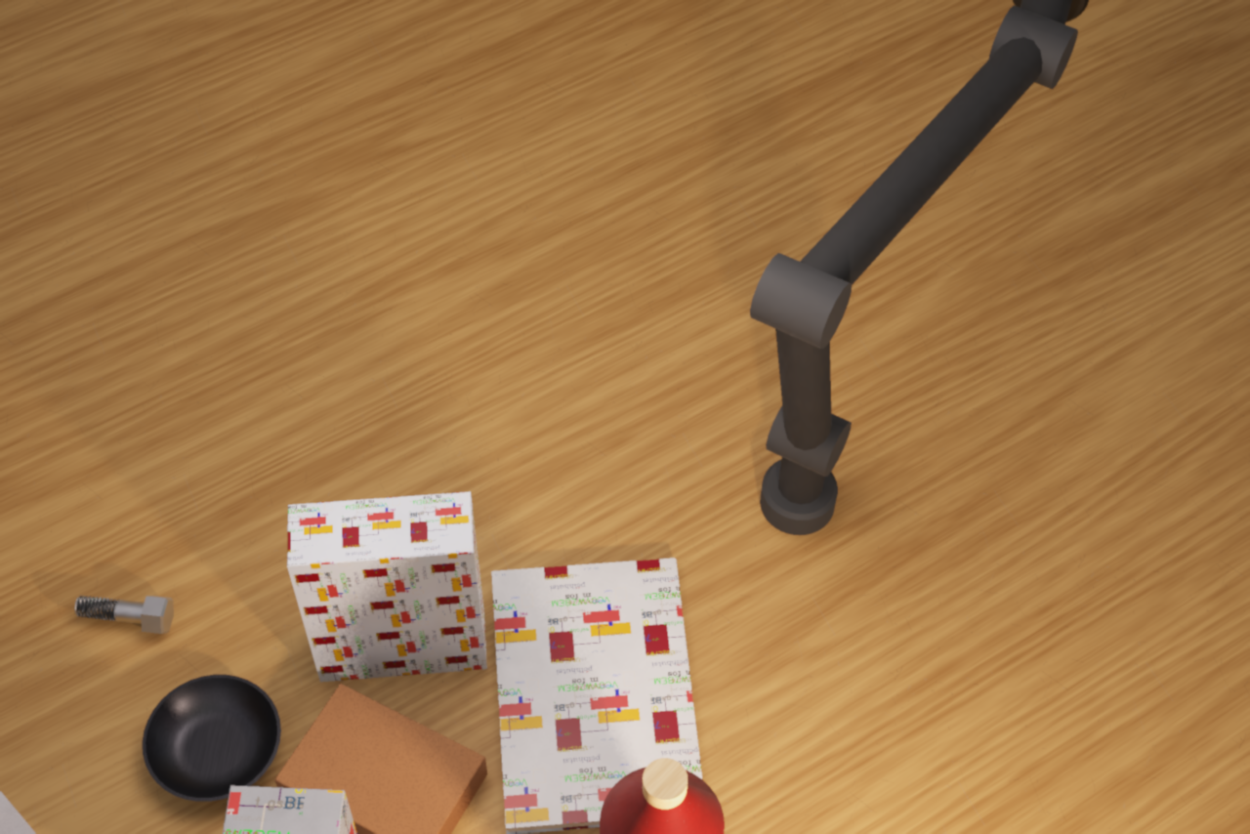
> Can you tell how far the bowl at pixel <211, 737> is from the camera? [feet] Digits only.
5.1
> Compute the depth of the box at pixel <389, 585> in camera coordinates. [feet] Digits only.
4.8
> How far off is the book at pixel <588, 686> from whoever took this picture? [feet] Digits only.
5.2
> How far back is pixel <476, 153> relative to pixel <918, 591>, as seen by the camera? [feet] Digits only.
1.0
> distance camera pixel <655, 657>
[feet] Digits only.
5.3
> From this vantage point, how far off is pixel <1170, 457>? [feet] Digits only.
5.7
> what is distance between the bowl at pixel <211, 737> and the book at pixel <588, 686>
[feet] Digits only.
1.1
